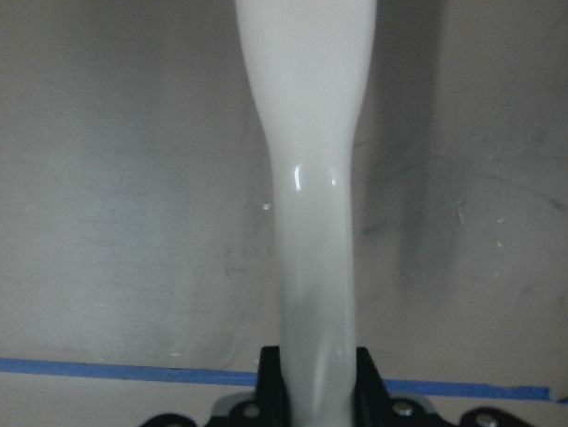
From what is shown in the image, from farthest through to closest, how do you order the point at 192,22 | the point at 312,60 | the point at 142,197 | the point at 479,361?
the point at 479,361 > the point at 142,197 > the point at 192,22 > the point at 312,60

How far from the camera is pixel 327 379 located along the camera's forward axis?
0.406ft

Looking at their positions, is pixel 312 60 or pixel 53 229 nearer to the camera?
pixel 312 60

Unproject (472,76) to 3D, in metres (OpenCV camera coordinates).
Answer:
(0.086, -0.063, 0.200)

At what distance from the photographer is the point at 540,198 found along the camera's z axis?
0.22m

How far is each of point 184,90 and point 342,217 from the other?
118mm

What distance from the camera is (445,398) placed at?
0.26m

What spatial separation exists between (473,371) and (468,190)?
10.9cm

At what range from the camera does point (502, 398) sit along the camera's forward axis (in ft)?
0.84

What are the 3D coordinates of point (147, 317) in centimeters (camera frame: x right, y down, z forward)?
(-7.6, 5.8, 24.1)

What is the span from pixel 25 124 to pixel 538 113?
0.24m

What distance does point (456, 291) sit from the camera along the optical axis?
0.23 meters

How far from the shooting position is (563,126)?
8.14 inches

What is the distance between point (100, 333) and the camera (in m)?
0.24

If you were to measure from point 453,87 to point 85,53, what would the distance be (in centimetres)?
17.0

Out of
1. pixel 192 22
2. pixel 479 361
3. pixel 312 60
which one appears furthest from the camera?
pixel 479 361

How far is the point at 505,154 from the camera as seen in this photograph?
211mm

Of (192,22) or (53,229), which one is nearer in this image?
(192,22)

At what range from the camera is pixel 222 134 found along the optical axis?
20.9 cm

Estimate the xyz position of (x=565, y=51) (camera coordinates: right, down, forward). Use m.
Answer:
(0.127, -0.073, 0.196)

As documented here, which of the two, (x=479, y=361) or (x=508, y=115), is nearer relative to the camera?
(x=508, y=115)

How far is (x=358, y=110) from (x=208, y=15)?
0.348 feet

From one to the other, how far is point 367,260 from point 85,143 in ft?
0.50
